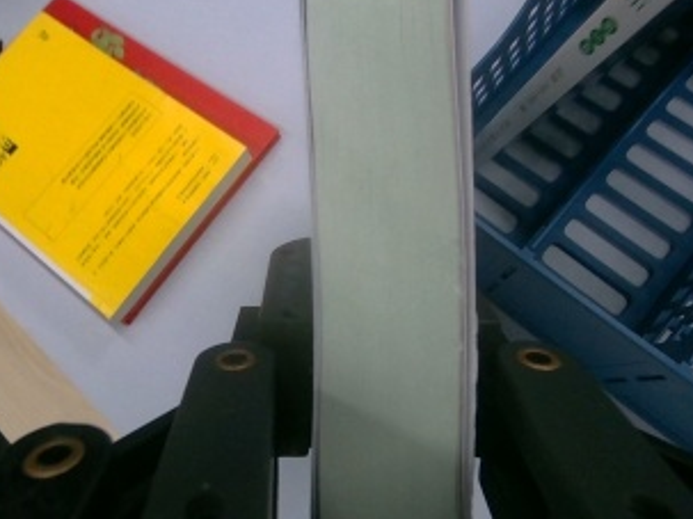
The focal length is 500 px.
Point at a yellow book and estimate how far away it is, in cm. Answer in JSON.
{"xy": [97, 168], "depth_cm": 35.1}
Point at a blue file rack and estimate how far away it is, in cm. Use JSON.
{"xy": [636, 195], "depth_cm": 32.8}
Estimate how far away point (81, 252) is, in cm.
33.5
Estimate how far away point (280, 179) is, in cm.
36.3
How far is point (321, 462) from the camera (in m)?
0.07
